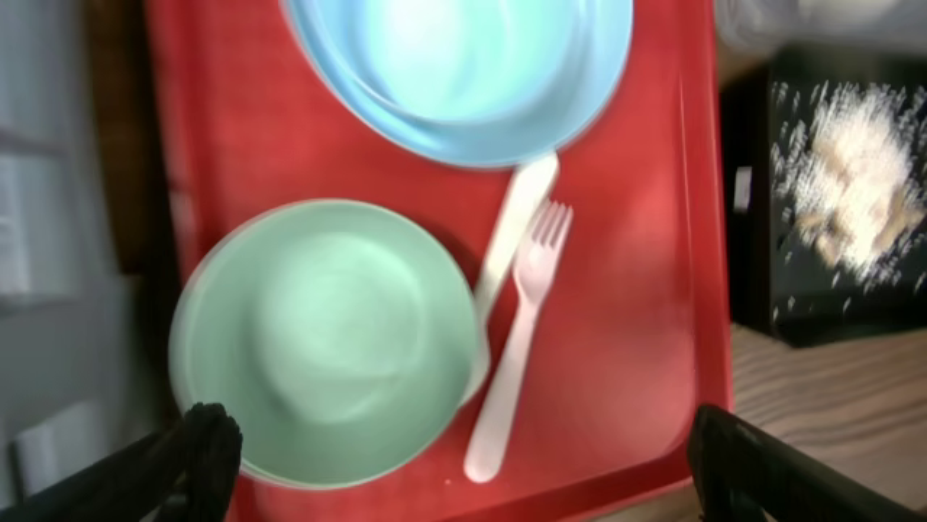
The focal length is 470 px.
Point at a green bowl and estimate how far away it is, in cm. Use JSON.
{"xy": [326, 338], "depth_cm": 23.4}
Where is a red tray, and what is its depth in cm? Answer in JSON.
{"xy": [271, 147], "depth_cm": 22.5}
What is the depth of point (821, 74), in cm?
32.2
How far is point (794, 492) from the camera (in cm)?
6.5
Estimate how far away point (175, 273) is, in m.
0.212
